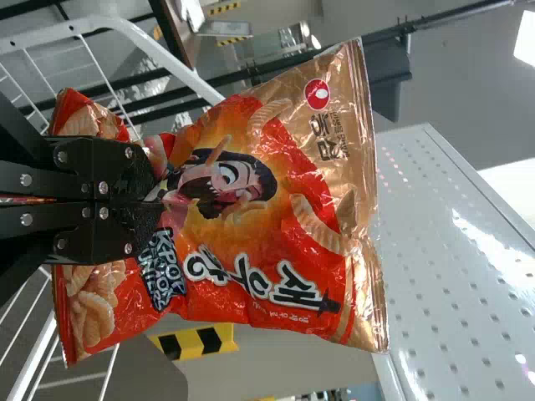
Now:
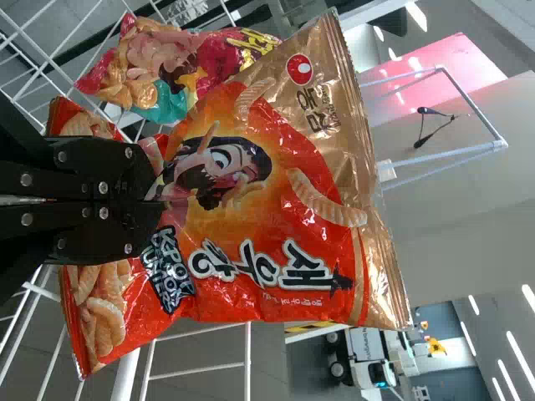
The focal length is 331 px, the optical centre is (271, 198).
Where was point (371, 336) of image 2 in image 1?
out of view
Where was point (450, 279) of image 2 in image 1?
[361, 364]
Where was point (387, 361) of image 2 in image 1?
out of view
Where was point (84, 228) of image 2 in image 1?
on the gripper
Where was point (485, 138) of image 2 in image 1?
hidden
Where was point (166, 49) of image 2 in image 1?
hidden
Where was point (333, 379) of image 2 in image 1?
out of view
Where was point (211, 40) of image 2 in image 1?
hidden
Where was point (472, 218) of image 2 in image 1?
hidden
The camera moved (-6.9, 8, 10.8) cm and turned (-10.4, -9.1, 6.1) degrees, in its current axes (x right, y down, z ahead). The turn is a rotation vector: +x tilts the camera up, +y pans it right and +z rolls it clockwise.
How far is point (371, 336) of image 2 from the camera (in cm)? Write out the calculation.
Same point in image 1: out of view, so can't triangulate
Depth: about 374.8 cm
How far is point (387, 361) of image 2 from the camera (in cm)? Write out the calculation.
Same point in image 1: out of view, so can't triangulate
Depth: about 360.5 cm
